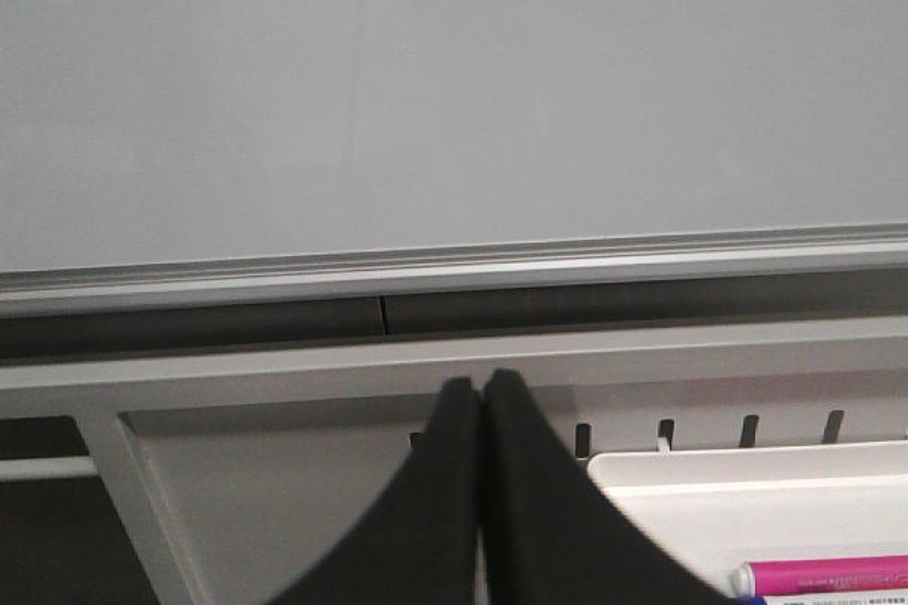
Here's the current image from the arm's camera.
**Question:** Lateral offset direction of the white tray at column 779, row 478 relative to the TCP: left or right?
**Answer:** right

**Question:** How big is the sideways gap from the hand to the pink marker at column 847, row 577, and which way?
**Answer:** That's 16 cm right.

**Question:** How far does the TCP still need to travel forward to reach the level of the white tray at column 779, row 478?
**Answer:** About 21 cm, forward only.

**Question:** Estimate how much forward motion is left before the fingertips draw even with the pink marker at column 847, row 577.
**Answer:** 15 cm from the fingertips.

